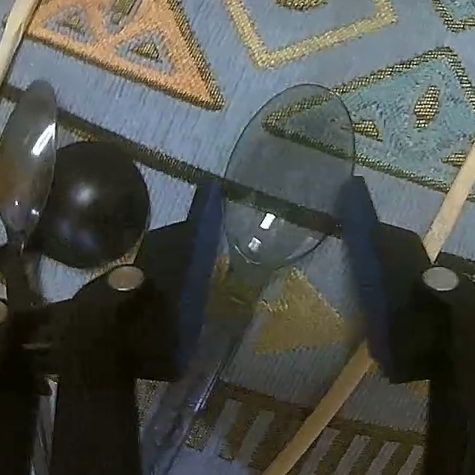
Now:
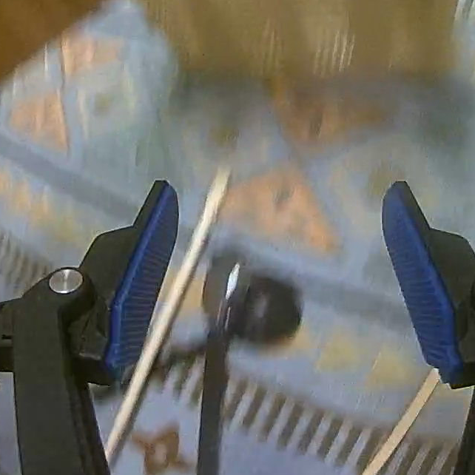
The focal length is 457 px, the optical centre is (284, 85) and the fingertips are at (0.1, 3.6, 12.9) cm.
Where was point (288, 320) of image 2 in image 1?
[126, 223]
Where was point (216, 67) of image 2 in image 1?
out of view
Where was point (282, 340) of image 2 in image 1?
[120, 253]
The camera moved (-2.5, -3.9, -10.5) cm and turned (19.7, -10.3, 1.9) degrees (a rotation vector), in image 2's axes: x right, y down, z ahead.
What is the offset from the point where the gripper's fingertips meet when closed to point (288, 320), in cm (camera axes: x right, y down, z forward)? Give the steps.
Same point in image 1: (126, 223)
Lens distortion: too large to triangulate
Estimated depth ~ 21.8 cm
Right of the camera ~ 0.2 cm
Down from the camera ~ 12.4 cm
From the fingertips = (right, down, depth) - fingertips = (0.2, 12.4, 21.8) - (0.1, 3.6, 12.9) = (0.1, 8.8, 8.9) cm
Would closing now pinch that exact spot? no
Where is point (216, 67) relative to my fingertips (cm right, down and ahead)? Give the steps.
Same point in image 1: out of view, so can't triangulate
Estimated depth ~ 30.0 cm
Right of the camera = (x - centre x) * depth / focal length = (216 - 284) * 30.0 / 457 = -4.5 cm
Down from the camera = (y - centre y) * depth / focal length = (67 - 85) * 30.0 / 457 = -1.2 cm
From the fingertips = (right, down, depth) - fingertips = (-4.5, -1.2, 30.0) - (0.1, 3.6, 12.9) = (-4.6, -4.8, 17.1) cm
Would closing now pinch that exact spot? no
